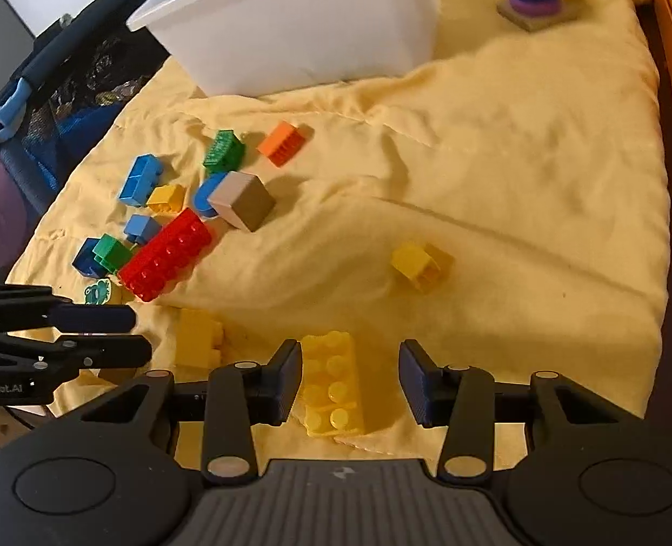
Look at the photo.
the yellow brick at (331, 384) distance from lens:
17.3 centimetres.
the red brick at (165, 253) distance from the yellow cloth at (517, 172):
22.8 centimetres.
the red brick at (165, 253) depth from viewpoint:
25.8 centimetres.
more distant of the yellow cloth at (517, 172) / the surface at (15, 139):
The surface at (15, 139).
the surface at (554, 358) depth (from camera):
15.2 centimetres.
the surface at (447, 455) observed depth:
6.2 centimetres.
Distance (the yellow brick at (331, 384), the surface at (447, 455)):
11.5 centimetres.
